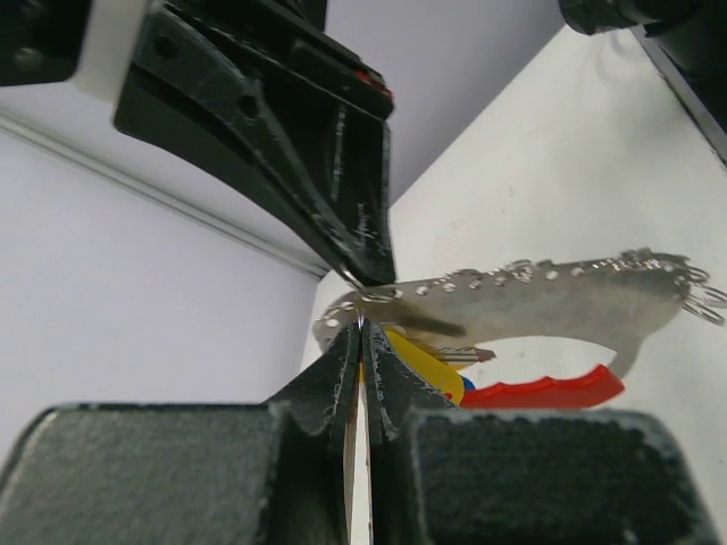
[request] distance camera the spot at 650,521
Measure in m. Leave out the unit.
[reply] 0.029
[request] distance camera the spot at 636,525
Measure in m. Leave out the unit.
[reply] 0.029
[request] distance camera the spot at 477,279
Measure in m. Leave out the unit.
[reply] 0.153
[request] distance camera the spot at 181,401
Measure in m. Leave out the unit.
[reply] 0.727
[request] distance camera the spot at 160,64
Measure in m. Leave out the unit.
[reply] 0.152
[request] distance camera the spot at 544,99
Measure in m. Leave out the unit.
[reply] 0.511
